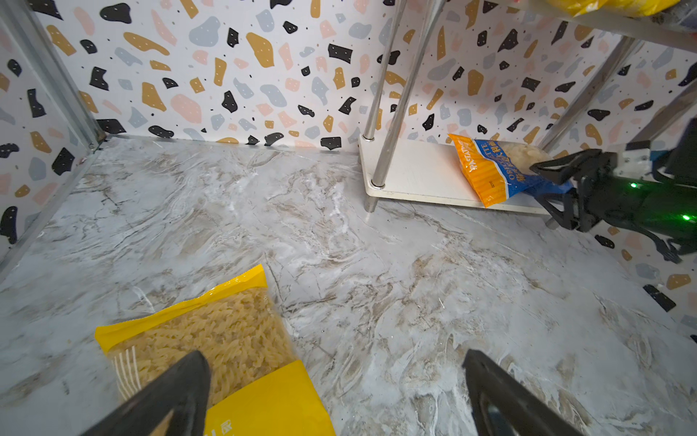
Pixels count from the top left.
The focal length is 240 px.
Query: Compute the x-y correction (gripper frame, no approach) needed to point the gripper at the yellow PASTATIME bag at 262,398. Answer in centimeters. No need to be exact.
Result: left: 8 / down: 17
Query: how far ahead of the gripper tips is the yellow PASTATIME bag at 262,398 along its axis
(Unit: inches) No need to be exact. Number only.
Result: 4
